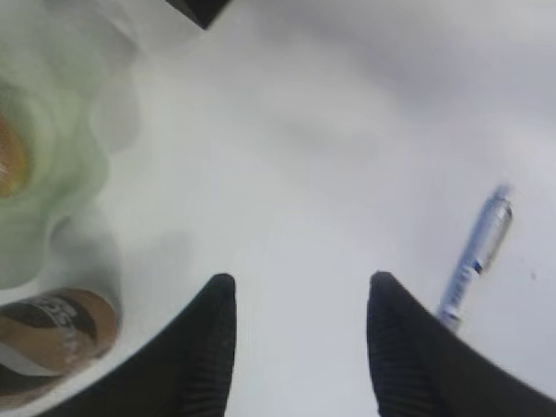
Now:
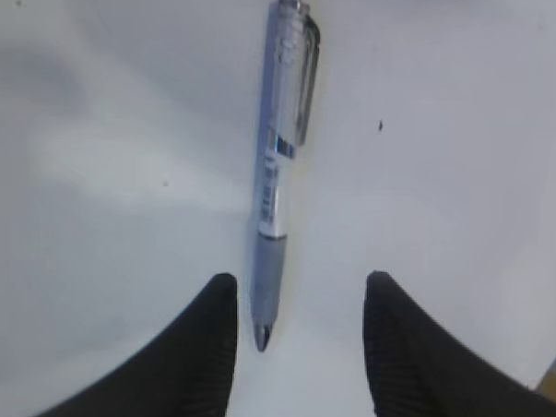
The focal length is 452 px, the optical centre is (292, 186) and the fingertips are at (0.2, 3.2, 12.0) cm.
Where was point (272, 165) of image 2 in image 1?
[466, 275]
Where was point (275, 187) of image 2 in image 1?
[464, 287]
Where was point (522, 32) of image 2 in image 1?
out of view
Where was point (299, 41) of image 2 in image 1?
[503, 217]
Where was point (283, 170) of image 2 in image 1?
[472, 279]
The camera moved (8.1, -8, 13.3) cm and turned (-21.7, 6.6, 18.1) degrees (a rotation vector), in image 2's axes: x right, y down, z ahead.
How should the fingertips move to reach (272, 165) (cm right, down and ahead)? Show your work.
Same point in image 1: (466, 275)
Lens distortion: small
Corrected for the turn = (466, 275) rotated by (21.7, -6.6, -18.1) degrees = (403, 55)
Disparity in x = 403 - 272 = 131 px
Pixels from centre = 403 - 292 = 111 px
Depth = (focal length * move right - pixels from centre * move ahead) / disparity = (452 * 8.1 - 111 * 13.3) / 131 = (3661.2 - 1476.3) / 131 = 2184.9 / 131 = 16.7 cm
Right of the camera = (x - centre x) * depth / focal length = (272 - 292) * 16.7 / 452 = -0.7 cm
Down from the camera = (y - centre y) * depth / focal length = (165 - 186) * 16.7 / 452 = -0.8 cm
Offset = (right, down, depth) - fingertips = (-0.7, -0.8, 16.7) - (0.2, 3.2, 12.0) = (-0.9, -4.0, 4.7) cm
Is that point where the fingertips would close? no
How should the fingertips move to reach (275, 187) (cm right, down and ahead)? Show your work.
Same point in image 1: (464, 287)
Lens distortion: small
Corrected for the turn = (464, 287) rotated by (21.7, -6.6, -18.1) degrees = (403, 67)
Disparity in x = 403 - 275 = 128 px
Pixels from centre = 403 - 292 = 111 px
Depth = (focal length * move right - pixels from centre * move ahead) / disparity = (452 * 8.1 - 111 * 13.3) / 128 = (3661.2 - 1476.3) / 128 = 2184.9 / 128 = 17.1 cm
Right of the camera = (x - centre x) * depth / focal length = (275 - 292) * 17.1 / 452 = -0.6 cm
Down from the camera = (y - centre y) * depth / focal length = (187 - 186) * 17.1 / 452 = 0.0 cm
Offset = (right, down, depth) - fingertips = (-0.6, 0.0, 17.1) - (0.2, 3.2, 12.0) = (-0.8, -3.2, 5.1) cm
Is that point where the fingertips would close? no
